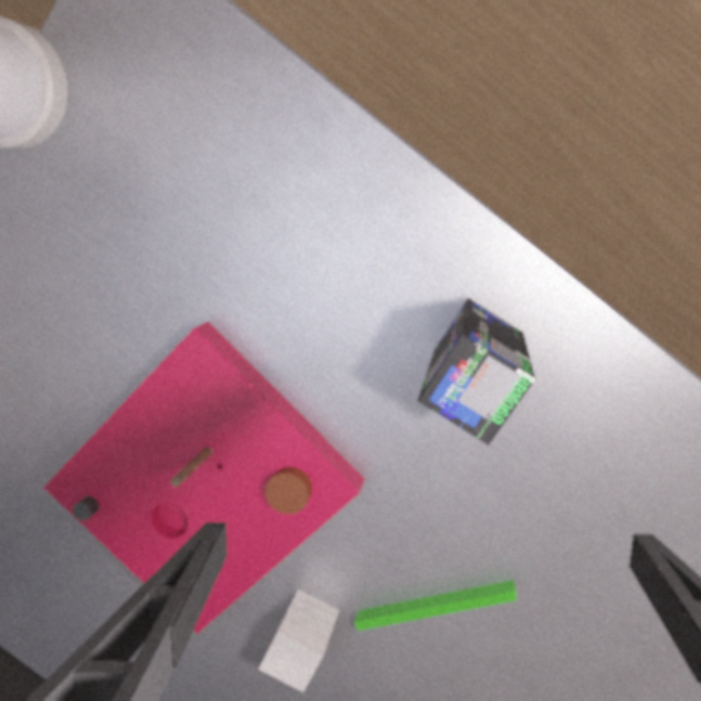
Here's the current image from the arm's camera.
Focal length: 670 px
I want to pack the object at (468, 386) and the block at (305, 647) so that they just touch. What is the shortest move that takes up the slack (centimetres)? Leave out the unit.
24

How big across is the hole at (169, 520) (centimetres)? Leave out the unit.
3

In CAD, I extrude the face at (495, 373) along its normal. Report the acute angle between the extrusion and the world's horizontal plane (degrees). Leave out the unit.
90

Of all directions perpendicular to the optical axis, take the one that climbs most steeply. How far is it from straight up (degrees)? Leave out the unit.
72

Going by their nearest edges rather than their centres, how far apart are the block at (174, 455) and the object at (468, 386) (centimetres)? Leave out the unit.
12

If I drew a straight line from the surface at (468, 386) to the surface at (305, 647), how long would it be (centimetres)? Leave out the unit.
27

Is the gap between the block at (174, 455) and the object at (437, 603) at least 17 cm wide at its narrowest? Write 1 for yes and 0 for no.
0

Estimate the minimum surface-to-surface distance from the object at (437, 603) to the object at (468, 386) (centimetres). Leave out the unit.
17

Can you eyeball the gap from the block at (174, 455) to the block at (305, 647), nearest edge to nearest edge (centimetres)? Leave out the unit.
3

